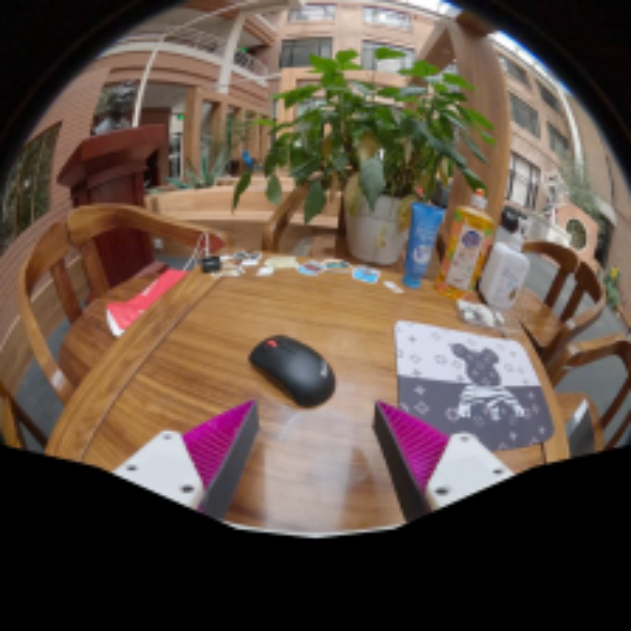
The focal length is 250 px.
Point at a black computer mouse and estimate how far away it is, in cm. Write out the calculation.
Position in the image: (291, 367)
Opposite edges: (278, 388), (311, 350)
Apparent size = sqrt((311 - 278)**2 + (388 - 350)**2) = 50 px
Physical size ~ 5.2 cm
Depth = focal length * physical size / apparent size = 250 * 5.2 / 50 = 26.0 cm
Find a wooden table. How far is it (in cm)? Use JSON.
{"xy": [198, 353], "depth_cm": 27.4}
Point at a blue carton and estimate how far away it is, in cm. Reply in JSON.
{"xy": [426, 243], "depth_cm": 40.0}
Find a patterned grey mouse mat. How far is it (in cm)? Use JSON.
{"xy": [471, 381], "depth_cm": 26.1}
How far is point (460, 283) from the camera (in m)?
0.407
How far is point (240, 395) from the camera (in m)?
0.235
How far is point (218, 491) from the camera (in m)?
0.070
